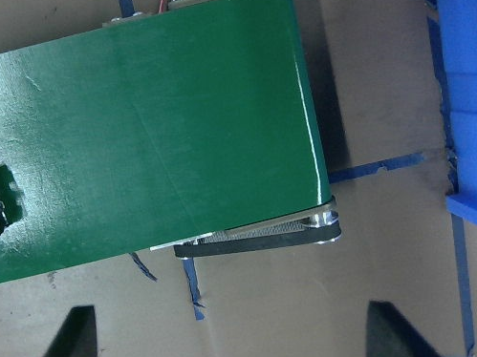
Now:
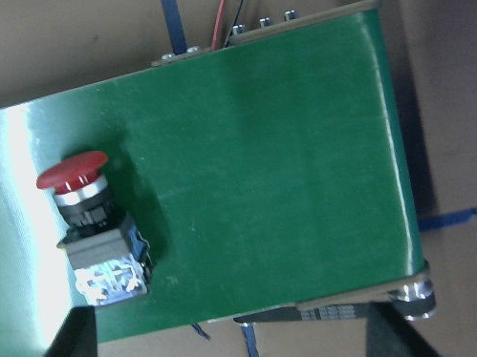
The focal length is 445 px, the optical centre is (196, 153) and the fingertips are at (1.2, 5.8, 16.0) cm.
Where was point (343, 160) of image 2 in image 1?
[260, 110]
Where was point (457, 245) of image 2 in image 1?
[367, 193]
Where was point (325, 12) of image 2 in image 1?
out of view
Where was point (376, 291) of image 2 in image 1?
[291, 219]
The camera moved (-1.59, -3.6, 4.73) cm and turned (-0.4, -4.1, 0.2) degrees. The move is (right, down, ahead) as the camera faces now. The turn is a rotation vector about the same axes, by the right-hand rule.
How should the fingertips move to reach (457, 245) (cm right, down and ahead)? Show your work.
Same point in image 1: (367, 193)
Lens distortion: small
Corrected for the turn = (367, 193) rotated by (0.4, 4.1, -0.2) degrees = (405, 190)
Disparity in y = 190 − 245 = -55 px
Pixels from centre = 190 − 153 = 37 px
Depth = (focal length × move down − pixels from centre × move ahead) / disparity = (445 × (-3.6) − 37 × 4.73) / (-55) = (-1602 − 175.01) / (-55) = -1777.01 / (-55) = 32.3 cm
Right of the camera = (x − centre x) × depth / focal length = (457 − 196) × 32.3 / 445 = 18.9 cm
Down from the camera = (y − centre y) × depth / focal length = (245 − 153) × 32.3 / 445 = 6.7 cm
Offset = (right, down, depth) − fingertips = (18.9, 6.7, 32.3) − (1.2, 5.8, 16.0) = (17.7, 0.9, 16.3) cm
Between the fingers? no
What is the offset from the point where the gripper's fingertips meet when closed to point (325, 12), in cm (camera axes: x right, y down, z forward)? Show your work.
Same point in image 1: out of view, so can't triangulate
Depth by eye ≈ 23.0 cm
Right of the camera = (x − centre x) × depth / focal length = (325 − 196) × 23.0 / 445 = 6.7 cm
Down from the camera = (y − centre y) × depth / focal length = (12 − 153) × 23.0 / 445 = -7.3 cm
Offset = (right, down, depth) − fingertips = (6.7, -7.3, 23.0) − (1.2, 5.8, 16.0) = (5.5, -13.1, 7.0) cm
Between the fingers? no
